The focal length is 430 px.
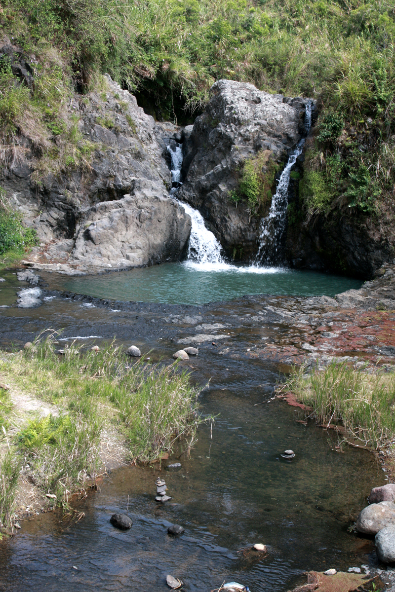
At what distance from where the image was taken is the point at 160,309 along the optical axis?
9.16 metres

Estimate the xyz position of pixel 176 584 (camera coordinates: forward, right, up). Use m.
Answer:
(2.46, -0.12, -1.66)

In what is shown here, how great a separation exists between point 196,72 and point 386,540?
21.3 metres

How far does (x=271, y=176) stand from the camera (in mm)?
15516

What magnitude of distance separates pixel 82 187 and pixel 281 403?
1186 cm

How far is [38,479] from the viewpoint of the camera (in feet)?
10.6

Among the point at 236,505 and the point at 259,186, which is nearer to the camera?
the point at 236,505

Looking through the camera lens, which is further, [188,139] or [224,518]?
[188,139]

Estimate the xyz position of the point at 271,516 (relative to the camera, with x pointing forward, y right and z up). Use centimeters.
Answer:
(317, 55, -164)

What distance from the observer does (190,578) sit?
2527 mm

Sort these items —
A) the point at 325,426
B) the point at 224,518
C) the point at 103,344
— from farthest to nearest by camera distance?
1. the point at 103,344
2. the point at 325,426
3. the point at 224,518

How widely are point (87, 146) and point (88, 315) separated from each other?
334 inches

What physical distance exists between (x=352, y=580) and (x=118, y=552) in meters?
1.43

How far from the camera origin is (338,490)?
353 centimetres

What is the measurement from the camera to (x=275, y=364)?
6.39 m

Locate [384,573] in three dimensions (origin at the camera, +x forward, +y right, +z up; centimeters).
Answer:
(256, 112, -167)

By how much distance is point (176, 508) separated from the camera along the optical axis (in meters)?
3.21

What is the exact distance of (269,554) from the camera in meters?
2.78

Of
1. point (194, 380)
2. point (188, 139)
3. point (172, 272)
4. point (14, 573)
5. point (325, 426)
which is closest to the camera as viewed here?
point (14, 573)

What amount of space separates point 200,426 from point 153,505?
1330 mm

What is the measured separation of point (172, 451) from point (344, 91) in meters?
13.3

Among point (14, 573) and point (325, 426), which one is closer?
point (14, 573)

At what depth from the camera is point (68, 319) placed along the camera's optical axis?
812cm
